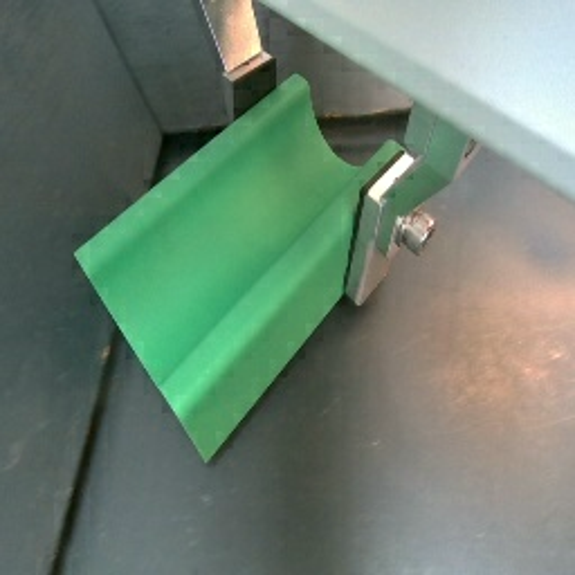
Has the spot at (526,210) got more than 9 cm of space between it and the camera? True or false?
true
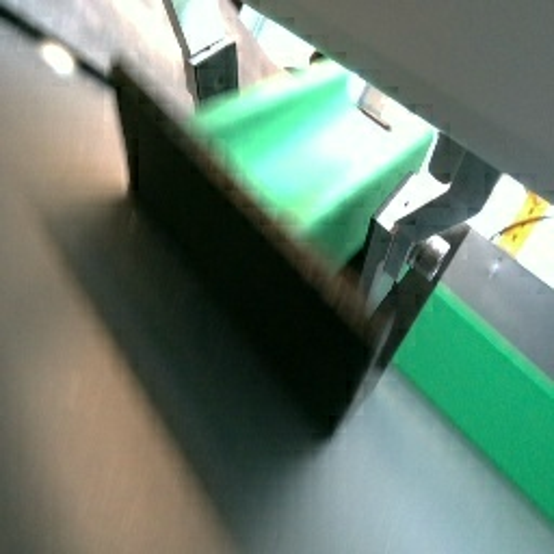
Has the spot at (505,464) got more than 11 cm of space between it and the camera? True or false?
true
